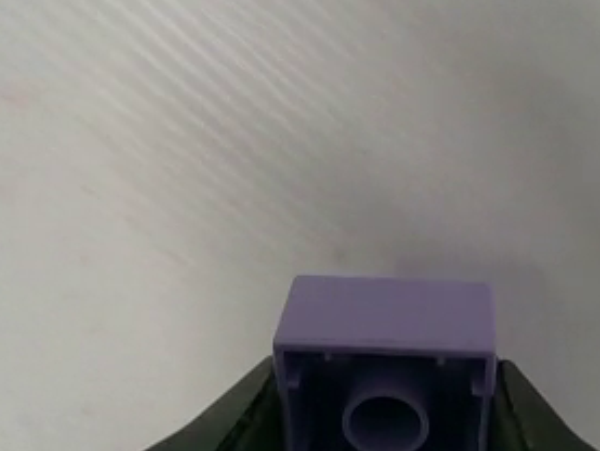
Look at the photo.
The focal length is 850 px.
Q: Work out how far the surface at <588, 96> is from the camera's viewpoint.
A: 16.0 cm
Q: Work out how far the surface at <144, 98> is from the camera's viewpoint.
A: 18.5 cm
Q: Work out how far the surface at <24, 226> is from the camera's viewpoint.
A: 20.4 cm
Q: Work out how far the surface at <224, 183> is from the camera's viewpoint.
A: 18.7 cm
